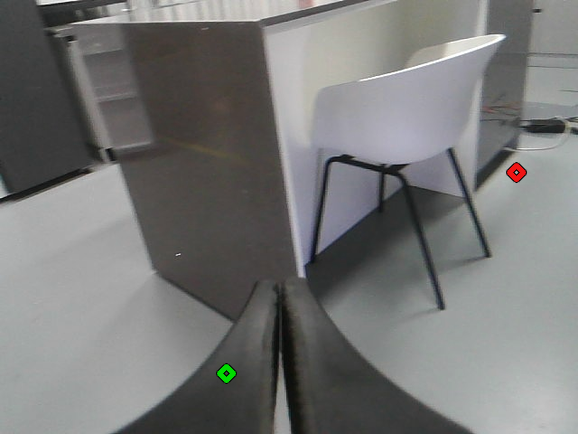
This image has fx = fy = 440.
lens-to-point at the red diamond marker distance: 2.2 m
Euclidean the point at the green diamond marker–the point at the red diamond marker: 2.4 m
